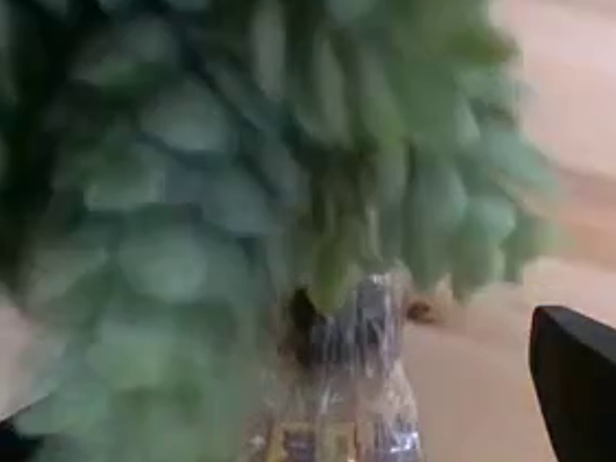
Seen from the camera, which is farther off, the spot at pixel x=289, y=441 or the spot at pixel x=441, y=216?
the spot at pixel x=289, y=441
Taking 1 inch as the threshold, is the spot at pixel x=89, y=432 beyond it from the camera? True or false?
true
How far apart are the spot at pixel x=289, y=441 and the spot at pixel x=172, y=7 in real space, point to point?
roughly 3.4 inches
The spot at pixel x=375, y=421 is how far from the camera?
roughly 5.0 inches
Checking: how far is the spot at pixel x=75, y=53 from my camera right now?
roughly 2.5 inches
Can you tell how far the spot at pixel x=172, y=7 is from the camera?
roughly 2.4 inches
For the log: distance between the spot at pixel x=441, y=216 and the spot at pixel x=75, y=53?
roughly 1.5 inches
